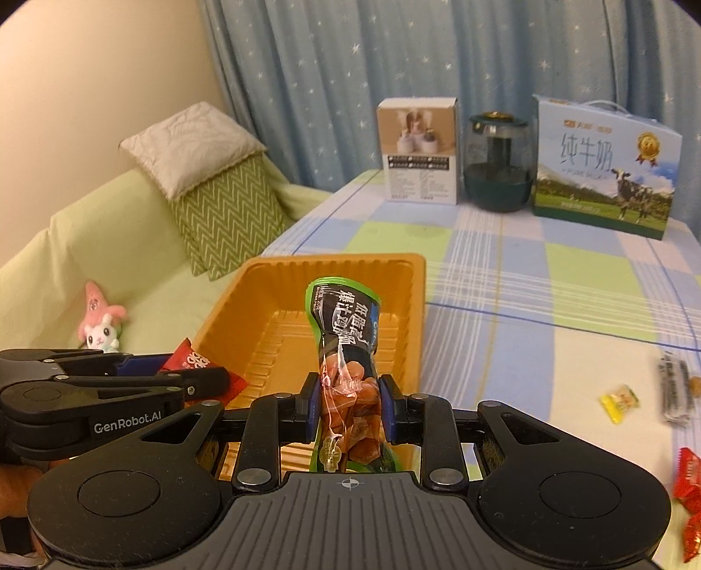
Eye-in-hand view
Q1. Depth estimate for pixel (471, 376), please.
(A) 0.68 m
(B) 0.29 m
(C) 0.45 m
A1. B

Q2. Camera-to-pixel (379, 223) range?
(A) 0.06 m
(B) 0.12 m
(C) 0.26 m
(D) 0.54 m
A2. D

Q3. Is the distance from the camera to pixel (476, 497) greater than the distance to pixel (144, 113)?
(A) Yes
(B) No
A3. B

